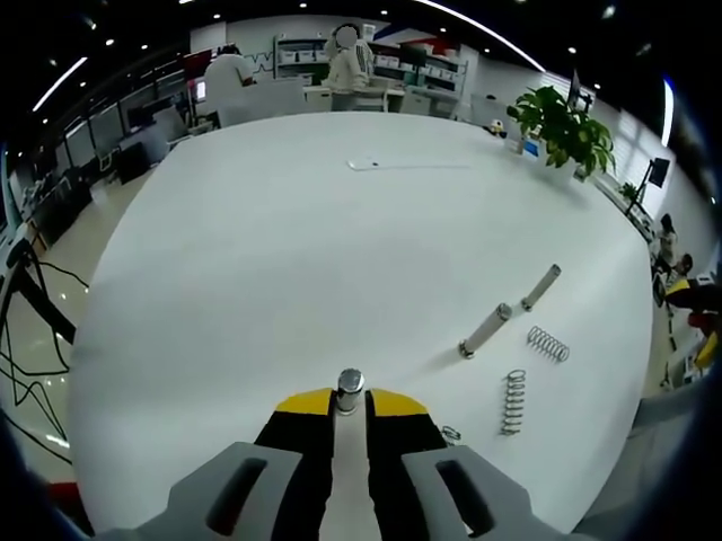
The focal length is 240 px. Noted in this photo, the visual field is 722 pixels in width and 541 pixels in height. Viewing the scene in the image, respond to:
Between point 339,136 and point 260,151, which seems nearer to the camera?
point 260,151

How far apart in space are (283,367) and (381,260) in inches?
5.31

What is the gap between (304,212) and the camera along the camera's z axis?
0.915 ft

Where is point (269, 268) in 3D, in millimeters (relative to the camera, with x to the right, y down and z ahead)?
(-82, -11, 216)

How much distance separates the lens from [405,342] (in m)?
0.176

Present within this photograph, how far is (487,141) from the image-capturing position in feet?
2.407

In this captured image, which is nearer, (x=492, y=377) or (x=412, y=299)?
(x=492, y=377)

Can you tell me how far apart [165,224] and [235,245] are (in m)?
0.154

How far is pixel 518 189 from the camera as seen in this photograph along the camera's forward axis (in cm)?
41.5

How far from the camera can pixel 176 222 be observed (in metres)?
0.262

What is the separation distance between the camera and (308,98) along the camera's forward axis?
204.6cm

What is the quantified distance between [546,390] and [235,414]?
253mm

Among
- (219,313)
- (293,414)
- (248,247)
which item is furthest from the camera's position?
(248,247)

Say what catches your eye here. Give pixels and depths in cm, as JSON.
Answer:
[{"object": "white table", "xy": [282, 249], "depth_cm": 23.4}, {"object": "gripped pin", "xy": [349, 383], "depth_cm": 9.8}]

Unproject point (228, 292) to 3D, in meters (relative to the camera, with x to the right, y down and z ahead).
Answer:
(-0.114, 0.011, 0.194)

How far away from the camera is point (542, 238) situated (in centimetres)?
29.6

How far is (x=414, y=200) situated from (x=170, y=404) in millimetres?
362

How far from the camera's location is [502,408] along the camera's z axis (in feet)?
0.454
